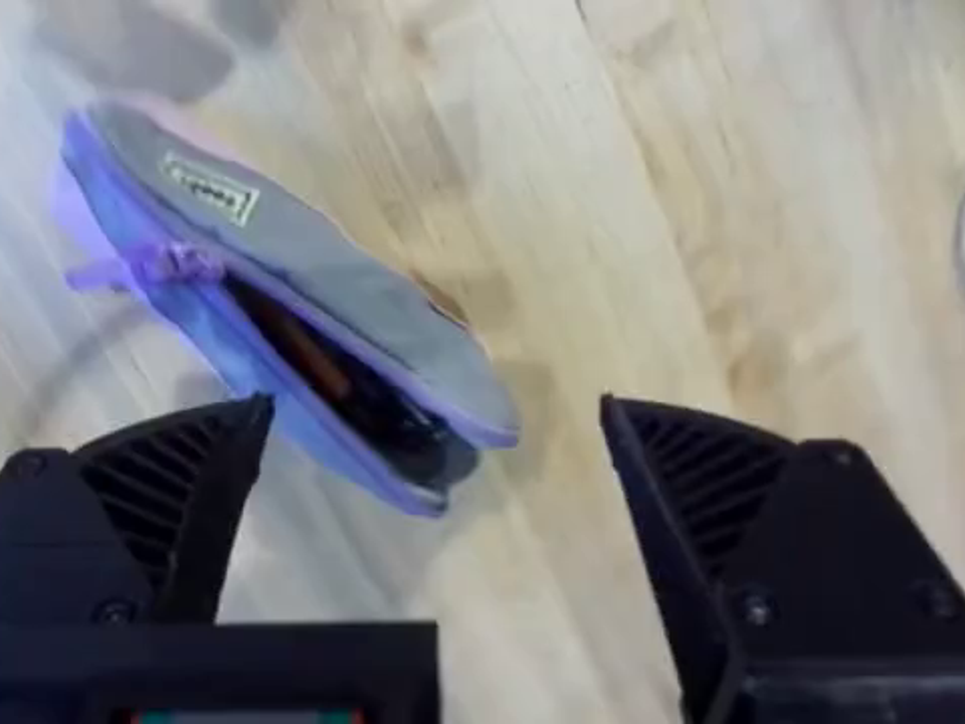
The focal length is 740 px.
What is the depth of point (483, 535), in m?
0.402
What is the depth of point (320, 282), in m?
0.276
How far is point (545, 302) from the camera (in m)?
0.387
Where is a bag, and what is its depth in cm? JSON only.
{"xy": [234, 282], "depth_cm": 26.7}
